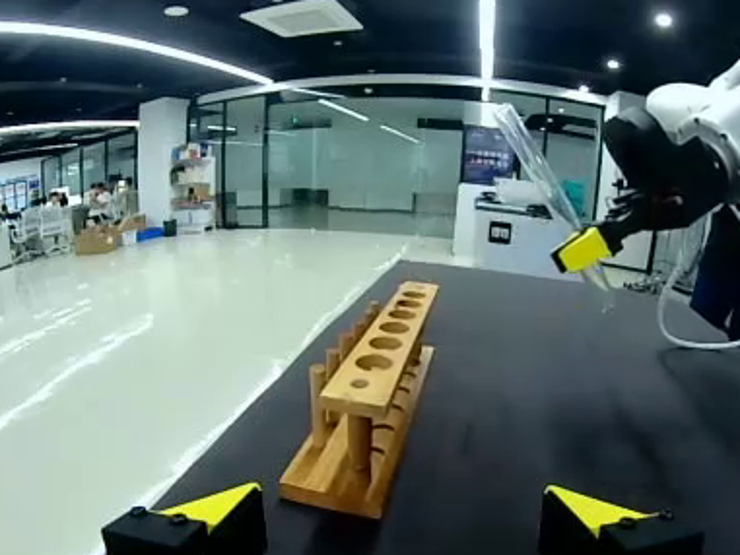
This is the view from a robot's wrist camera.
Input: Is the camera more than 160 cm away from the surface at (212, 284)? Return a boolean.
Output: true
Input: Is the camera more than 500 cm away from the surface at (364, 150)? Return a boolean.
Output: true
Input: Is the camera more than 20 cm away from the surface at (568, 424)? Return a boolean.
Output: true
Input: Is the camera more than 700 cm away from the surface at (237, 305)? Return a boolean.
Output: false
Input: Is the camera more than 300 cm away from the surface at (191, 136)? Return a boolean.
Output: true
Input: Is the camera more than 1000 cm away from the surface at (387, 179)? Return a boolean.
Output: false
